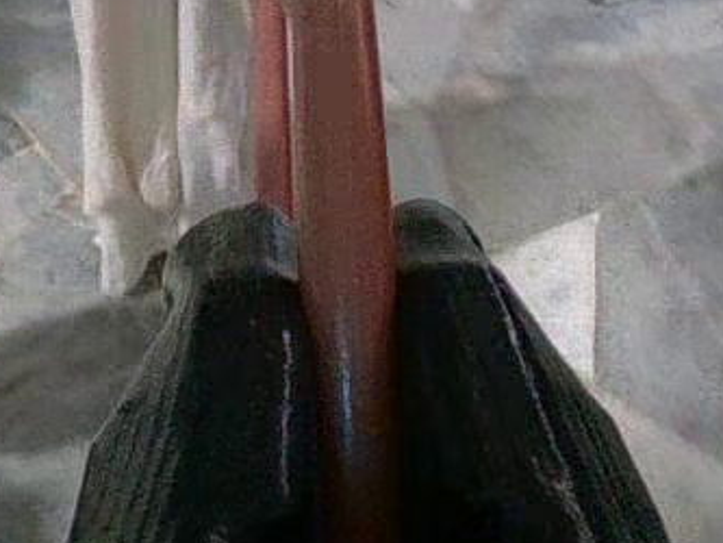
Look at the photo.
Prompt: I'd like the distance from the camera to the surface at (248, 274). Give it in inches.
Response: Approximately 2.9 inches.

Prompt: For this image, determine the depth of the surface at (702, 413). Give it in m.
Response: It's 0.827 meters away.

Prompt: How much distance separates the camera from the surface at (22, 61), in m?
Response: Looks like 0.829 meters.

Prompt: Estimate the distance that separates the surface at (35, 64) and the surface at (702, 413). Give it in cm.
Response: 71.2 centimeters or so.

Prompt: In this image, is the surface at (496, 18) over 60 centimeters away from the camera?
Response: yes

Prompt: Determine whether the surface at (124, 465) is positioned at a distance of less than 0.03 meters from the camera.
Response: no

